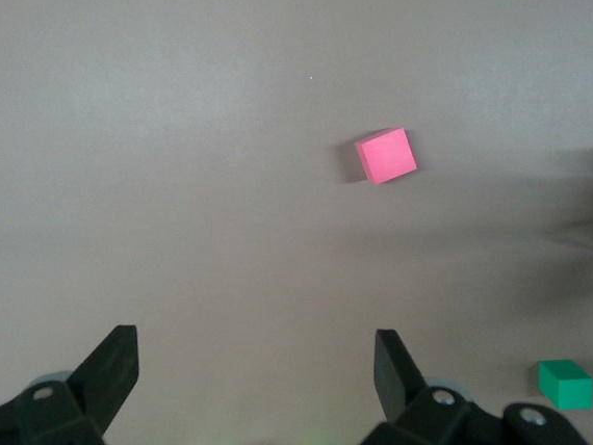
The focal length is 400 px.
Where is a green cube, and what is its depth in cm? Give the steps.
Pixel: (567, 384)
Edge pixels: (565, 360), (565, 410)
Size in pixels = 410 - 360 = 50 px
Real size ~ 7.2 cm
Depth = focal length * real size / size in pixels = 400 * 7.2 / 50 = 57.6 cm
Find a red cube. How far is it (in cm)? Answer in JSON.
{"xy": [385, 155], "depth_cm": 53.7}
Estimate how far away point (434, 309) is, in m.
0.63
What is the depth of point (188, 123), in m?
0.60
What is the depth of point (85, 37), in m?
0.58
